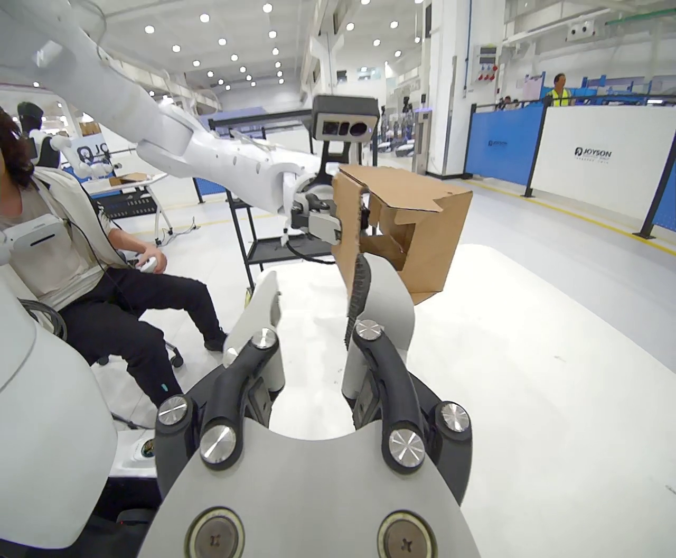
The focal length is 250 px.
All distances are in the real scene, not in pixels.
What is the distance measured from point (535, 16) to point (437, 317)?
5921 millimetres

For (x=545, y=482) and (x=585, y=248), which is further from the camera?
(x=585, y=248)

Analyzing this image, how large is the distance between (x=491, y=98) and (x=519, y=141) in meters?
1.064

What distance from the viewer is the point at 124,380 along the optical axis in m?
1.224

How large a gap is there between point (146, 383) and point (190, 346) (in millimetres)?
564

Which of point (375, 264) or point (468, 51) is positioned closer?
point (375, 264)

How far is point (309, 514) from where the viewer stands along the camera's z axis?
0.047 metres

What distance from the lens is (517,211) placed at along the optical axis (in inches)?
96.08

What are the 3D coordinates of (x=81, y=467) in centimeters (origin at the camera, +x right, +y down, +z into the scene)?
(-25.3, 20.2, 25.7)

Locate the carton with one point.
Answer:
(416,215)

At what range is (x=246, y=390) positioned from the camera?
2.88 inches

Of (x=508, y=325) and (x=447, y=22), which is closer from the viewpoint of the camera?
(x=508, y=325)

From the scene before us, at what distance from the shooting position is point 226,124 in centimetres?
126.0

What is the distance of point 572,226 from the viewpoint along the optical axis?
80.08 inches

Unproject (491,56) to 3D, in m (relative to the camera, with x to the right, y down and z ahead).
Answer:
(2.197, -2.805, 2.984)

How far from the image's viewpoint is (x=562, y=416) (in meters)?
0.260

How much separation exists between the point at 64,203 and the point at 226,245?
1863mm

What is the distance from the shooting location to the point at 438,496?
5.1cm
